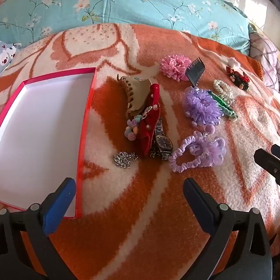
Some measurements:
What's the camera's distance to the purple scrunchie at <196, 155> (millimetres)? 167
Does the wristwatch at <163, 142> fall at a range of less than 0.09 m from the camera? No.
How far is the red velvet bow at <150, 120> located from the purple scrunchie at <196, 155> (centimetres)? 8.0
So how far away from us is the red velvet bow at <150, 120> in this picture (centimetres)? 18.5
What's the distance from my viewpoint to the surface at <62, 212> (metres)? 0.071
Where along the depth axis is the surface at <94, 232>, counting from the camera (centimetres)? 12.5
